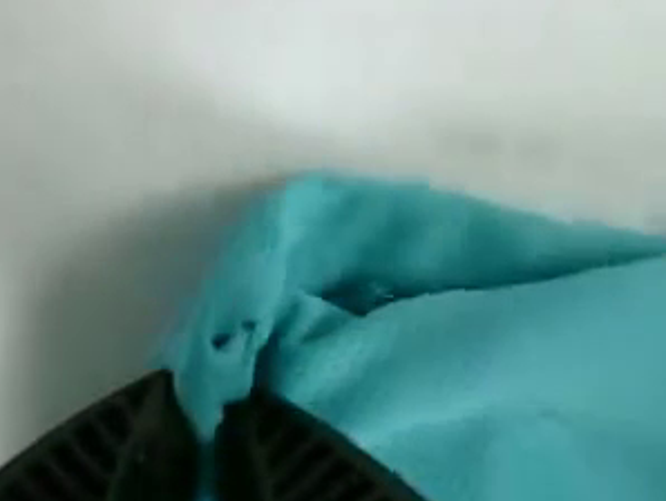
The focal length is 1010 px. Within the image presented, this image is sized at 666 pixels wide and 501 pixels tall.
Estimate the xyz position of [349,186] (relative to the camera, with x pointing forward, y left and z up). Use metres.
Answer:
(0.145, -0.002, 0.009)

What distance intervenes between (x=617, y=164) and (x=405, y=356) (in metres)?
0.043

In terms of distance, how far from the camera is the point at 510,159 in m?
0.151

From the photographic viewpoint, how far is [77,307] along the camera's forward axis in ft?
0.477

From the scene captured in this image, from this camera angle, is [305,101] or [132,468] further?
[305,101]

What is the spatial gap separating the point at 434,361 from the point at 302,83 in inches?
1.74

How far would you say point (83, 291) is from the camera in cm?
14.5

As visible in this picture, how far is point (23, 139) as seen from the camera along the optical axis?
138 millimetres

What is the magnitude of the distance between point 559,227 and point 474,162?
0.054 ft

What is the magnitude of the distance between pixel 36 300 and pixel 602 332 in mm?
85

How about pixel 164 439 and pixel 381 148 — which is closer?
pixel 164 439

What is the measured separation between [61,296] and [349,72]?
2.08 inches

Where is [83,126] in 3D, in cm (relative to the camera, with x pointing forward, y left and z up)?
(13.9, 3.5, 1.7)

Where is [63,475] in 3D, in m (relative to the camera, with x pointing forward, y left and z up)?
(0.108, 0.029, -0.025)

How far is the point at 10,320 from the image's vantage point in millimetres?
144

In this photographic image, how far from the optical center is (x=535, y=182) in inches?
6.02

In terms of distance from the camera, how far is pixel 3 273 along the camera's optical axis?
0.142 meters

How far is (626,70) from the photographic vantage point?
0.151 meters

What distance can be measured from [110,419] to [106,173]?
0.038 metres

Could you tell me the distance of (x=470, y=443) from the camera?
6.00 inches

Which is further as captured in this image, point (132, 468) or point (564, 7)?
point (564, 7)
